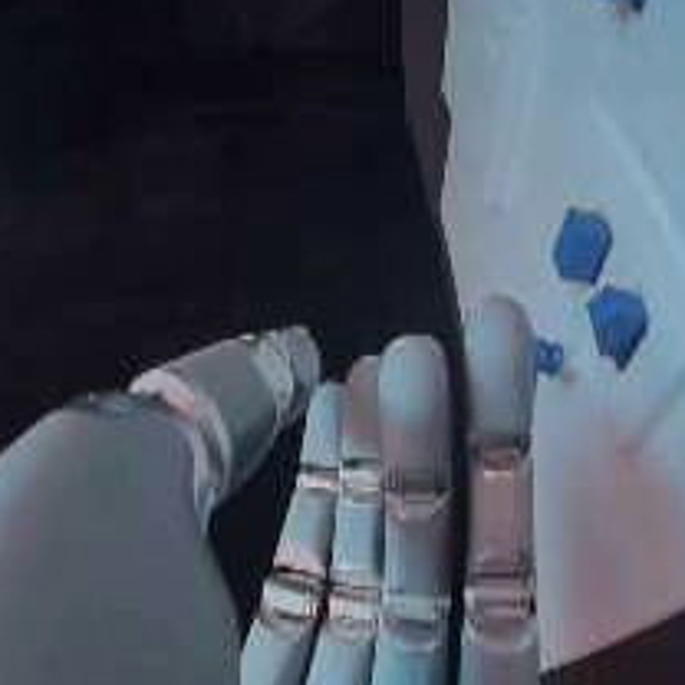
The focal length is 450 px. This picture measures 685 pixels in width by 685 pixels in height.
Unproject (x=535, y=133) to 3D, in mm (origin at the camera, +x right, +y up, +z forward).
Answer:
(110, 95, 243)

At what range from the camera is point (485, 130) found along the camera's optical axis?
1.062 feet

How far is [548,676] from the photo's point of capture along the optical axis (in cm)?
20.1

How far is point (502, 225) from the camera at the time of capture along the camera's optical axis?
30.4 centimetres

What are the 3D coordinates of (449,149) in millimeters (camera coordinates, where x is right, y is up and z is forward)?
(108, 149, 434)

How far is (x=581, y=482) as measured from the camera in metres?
0.195

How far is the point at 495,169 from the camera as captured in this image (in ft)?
1.020

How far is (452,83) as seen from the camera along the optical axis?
39.0cm

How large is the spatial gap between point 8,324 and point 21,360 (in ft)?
0.405

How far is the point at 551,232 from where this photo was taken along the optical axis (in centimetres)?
23.1

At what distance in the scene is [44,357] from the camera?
2.513ft

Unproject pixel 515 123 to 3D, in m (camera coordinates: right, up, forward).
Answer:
(0.109, 0.109, 0.269)

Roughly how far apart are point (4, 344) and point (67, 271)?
0.644 feet

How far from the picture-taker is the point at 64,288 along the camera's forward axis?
85.0 cm
